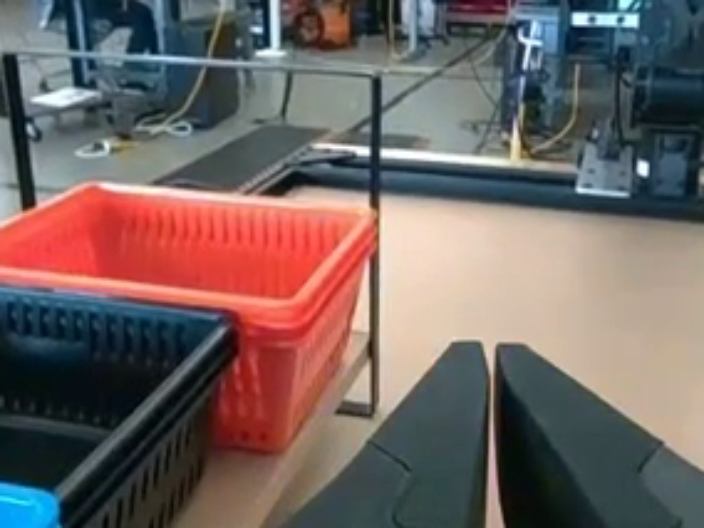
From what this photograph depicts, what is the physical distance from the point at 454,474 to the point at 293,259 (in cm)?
33.2

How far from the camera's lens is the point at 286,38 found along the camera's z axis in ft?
13.38

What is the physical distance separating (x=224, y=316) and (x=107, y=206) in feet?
0.49

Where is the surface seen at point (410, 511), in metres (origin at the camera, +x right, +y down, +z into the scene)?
(0.005, 0.019, 0.063)

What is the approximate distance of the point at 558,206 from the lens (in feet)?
2.40

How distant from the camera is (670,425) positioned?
420mm

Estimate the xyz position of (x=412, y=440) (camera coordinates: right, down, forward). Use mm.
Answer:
(6, 16, 76)

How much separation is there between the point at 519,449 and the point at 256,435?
9.76 inches

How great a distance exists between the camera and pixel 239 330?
30.6cm

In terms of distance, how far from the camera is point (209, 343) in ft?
0.93

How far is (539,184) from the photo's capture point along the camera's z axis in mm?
742

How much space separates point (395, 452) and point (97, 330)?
26.7 centimetres

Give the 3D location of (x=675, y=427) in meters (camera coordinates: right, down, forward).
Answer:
(0.173, 0.087, 0.418)

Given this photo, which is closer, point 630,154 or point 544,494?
point 544,494

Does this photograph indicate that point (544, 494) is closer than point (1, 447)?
Yes

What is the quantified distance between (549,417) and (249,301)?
0.23m

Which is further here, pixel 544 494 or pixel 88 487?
pixel 88 487

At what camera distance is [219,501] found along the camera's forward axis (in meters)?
0.30

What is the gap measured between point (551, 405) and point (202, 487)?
246 mm

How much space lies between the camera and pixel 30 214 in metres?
0.39

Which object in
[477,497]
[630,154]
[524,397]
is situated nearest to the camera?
[477,497]

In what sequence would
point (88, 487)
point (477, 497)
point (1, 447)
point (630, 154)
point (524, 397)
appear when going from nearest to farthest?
point (477, 497) → point (524, 397) → point (88, 487) → point (1, 447) → point (630, 154)

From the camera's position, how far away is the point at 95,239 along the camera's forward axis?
0.42 m
